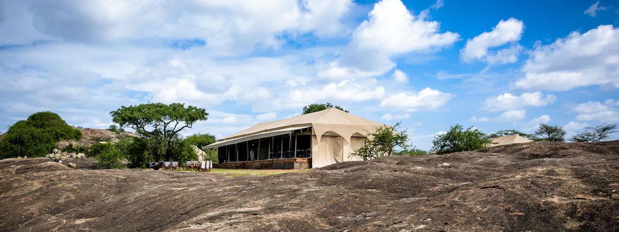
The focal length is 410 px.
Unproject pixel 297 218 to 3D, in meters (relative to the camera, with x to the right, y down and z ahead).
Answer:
(-0.17, 1.47, 5.84)

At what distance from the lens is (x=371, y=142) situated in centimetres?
2433

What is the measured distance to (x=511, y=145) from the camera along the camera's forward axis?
44.4ft

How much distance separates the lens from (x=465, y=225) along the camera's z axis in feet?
14.5

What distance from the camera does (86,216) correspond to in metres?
9.91

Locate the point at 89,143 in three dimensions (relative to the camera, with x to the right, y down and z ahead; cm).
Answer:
(-2983, 374, 5534)

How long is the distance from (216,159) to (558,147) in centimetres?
4555

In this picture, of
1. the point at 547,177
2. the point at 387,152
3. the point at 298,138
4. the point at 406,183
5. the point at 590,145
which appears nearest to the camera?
the point at 547,177

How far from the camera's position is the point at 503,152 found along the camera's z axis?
12773 mm

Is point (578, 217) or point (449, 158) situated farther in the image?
point (449, 158)

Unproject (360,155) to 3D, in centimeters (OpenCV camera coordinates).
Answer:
(305, 237, 2448)

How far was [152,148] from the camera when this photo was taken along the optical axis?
33062 mm

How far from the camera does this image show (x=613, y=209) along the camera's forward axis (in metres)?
4.23

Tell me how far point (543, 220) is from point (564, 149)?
332 inches

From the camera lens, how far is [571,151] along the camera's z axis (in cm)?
1098

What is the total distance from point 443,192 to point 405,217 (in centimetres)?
227

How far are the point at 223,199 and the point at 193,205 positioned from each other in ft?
1.94

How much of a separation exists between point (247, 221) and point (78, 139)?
55.6 metres

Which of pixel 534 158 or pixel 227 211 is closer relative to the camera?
pixel 227 211

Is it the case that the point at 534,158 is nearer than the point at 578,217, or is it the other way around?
the point at 578,217

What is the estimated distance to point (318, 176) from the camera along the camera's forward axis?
935cm

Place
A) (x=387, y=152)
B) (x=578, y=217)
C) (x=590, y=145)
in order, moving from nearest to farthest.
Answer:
(x=578, y=217) → (x=590, y=145) → (x=387, y=152)

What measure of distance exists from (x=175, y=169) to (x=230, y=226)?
75.3ft
